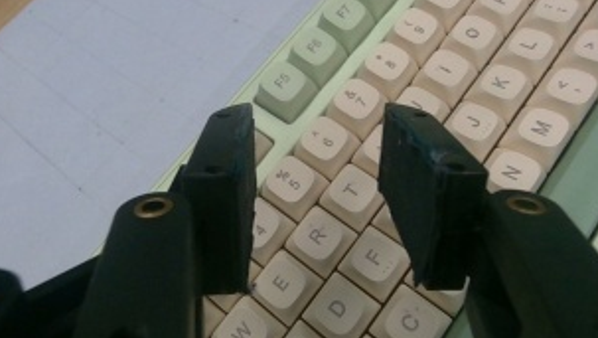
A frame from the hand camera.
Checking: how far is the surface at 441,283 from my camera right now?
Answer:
8.7 cm
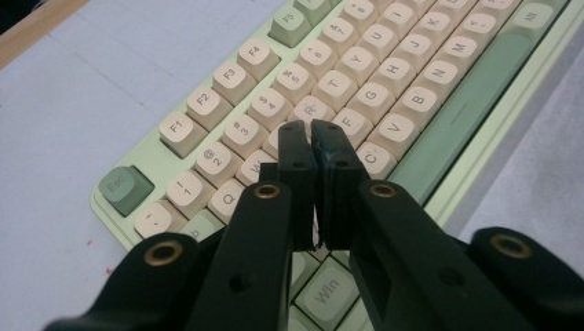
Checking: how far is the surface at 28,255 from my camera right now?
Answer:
17.3 cm
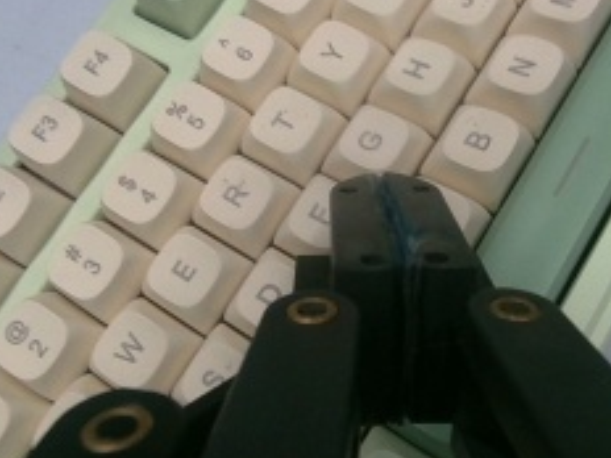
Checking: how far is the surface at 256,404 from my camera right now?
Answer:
6.1 cm
